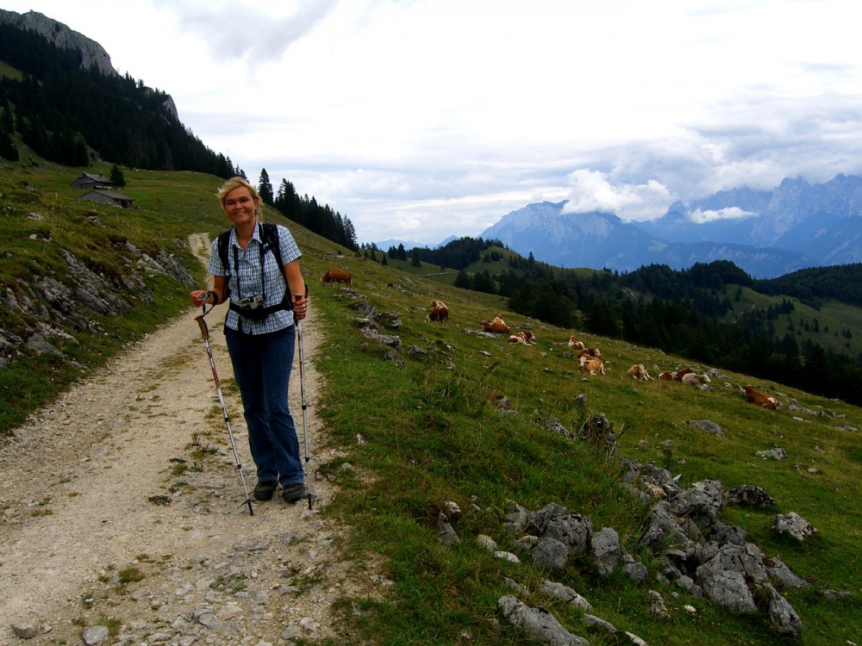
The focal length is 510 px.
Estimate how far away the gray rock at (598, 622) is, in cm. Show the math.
Endpoints: (583, 618), (617, 629)
True span ≈ 39.6 cm
Apparent span = √((617 − 583)² + (629 − 618)²) = 36 px
Distance = focal length × true span ÷ apparent span = 510 × 39.6 ÷ 36 = 561.0 cm
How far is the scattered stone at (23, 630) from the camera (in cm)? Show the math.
Endpoints: (13, 632), (36, 629)
True span ≈ 20.7 cm
Apparent span = √((36 − 13)² + (632 − 629)²) = 23 px
Distance = focal length × true span ÷ apparent span = 510 × 20.7 ÷ 23 = 459.0 cm
